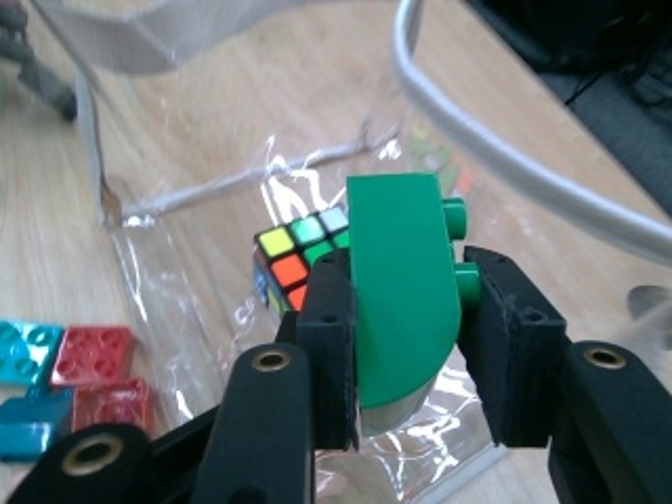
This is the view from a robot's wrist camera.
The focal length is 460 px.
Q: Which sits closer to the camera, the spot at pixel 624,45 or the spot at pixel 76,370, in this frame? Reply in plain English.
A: Pretty sure it's the spot at pixel 76,370.
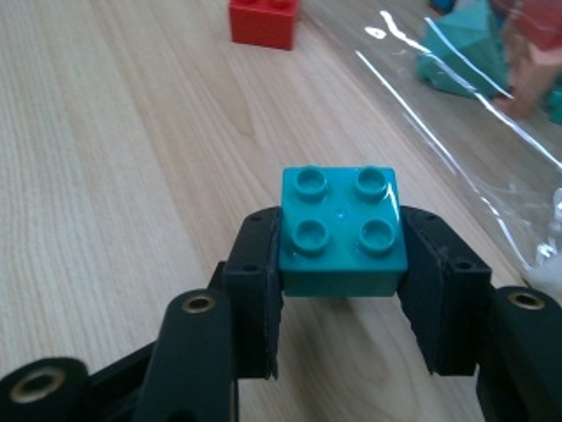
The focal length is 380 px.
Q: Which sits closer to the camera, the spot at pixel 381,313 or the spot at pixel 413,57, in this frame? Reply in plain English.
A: Pretty sure it's the spot at pixel 381,313.
